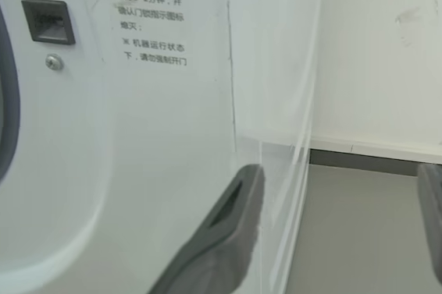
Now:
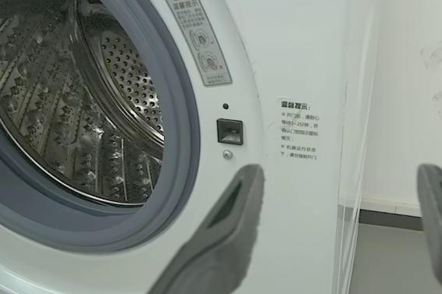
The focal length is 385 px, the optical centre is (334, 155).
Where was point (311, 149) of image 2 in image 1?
[175, 46]
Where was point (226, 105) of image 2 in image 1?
out of view
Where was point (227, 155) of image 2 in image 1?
[54, 63]
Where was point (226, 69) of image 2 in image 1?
out of view
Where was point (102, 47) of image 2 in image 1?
out of view
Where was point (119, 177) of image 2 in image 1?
out of view
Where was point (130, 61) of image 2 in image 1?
out of view
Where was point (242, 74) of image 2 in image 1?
out of view
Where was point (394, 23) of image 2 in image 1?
out of view
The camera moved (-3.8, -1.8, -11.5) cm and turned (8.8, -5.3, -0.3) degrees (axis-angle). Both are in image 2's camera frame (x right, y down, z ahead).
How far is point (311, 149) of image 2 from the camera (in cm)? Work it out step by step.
Match in image 1: (175, 46)
Lens distortion: small
With the camera's turn undone = (175, 46) rotated by (-8.8, 5.3, 0.3) degrees = (220, 109)
Shift in x = 220 - 311 = -91 px
Pixels from centre = 220 - 334 = -114 px
Depth = (focal length * move right - pixels from centre * move ahead) / shift = (385 * (-3.8) - (-114) * (-11.5)) / (-91) = (-1463 - 1311) / (-91) = -2774 / (-91) = 30.5 cm
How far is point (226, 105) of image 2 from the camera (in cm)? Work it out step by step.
Match in image 1: out of view, so can't triangulate
Depth: about 32.1 cm
